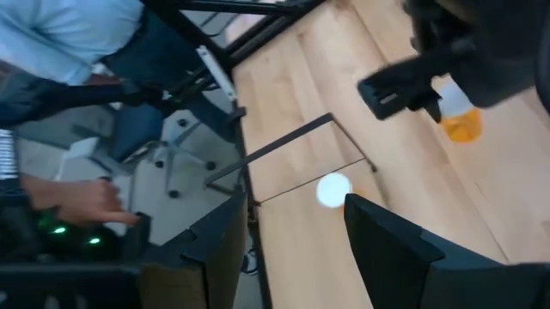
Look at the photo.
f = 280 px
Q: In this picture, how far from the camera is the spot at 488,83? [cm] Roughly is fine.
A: 20 cm
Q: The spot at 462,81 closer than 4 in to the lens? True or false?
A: false
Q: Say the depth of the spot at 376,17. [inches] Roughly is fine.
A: 22 in
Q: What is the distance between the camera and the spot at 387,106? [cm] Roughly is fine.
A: 27 cm
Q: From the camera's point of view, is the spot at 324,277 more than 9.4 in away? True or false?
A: true
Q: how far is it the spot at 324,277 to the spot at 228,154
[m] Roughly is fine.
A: 1.52 m
